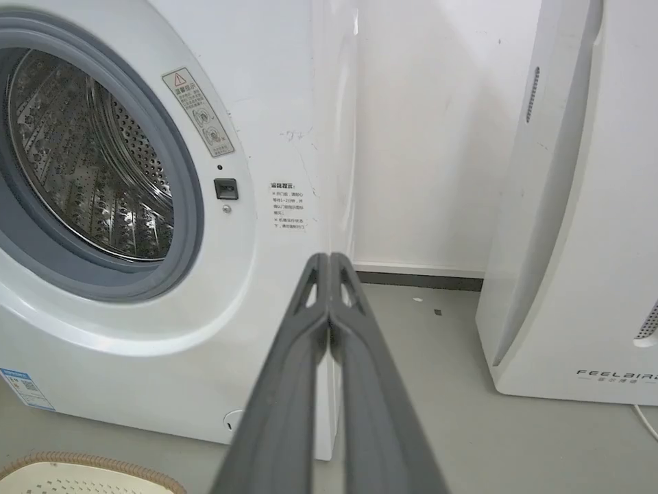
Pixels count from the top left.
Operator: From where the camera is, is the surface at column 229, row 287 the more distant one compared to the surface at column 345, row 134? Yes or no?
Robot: no
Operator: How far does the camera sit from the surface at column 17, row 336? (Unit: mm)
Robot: 506
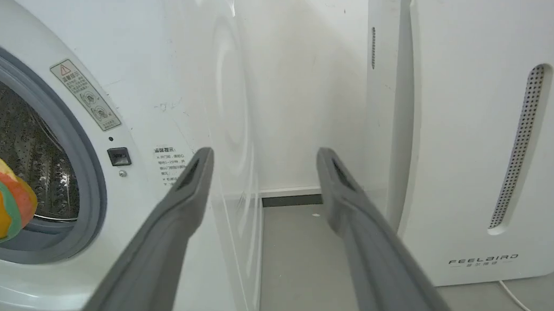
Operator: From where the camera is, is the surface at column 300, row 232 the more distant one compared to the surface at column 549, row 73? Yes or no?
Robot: yes
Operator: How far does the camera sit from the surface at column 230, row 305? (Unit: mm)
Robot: 383
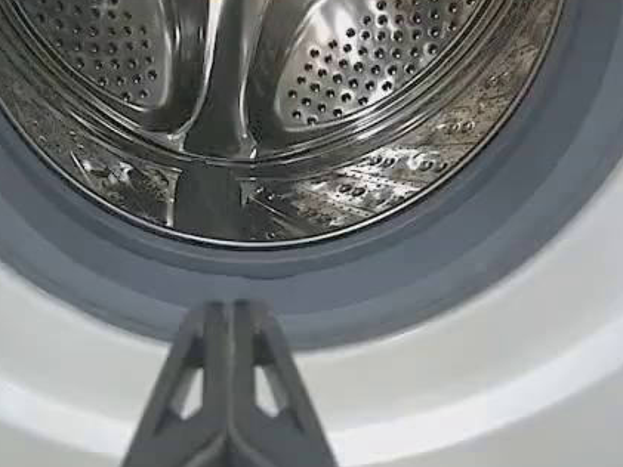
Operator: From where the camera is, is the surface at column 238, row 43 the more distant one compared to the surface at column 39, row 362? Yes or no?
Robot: yes
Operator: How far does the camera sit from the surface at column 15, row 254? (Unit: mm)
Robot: 356
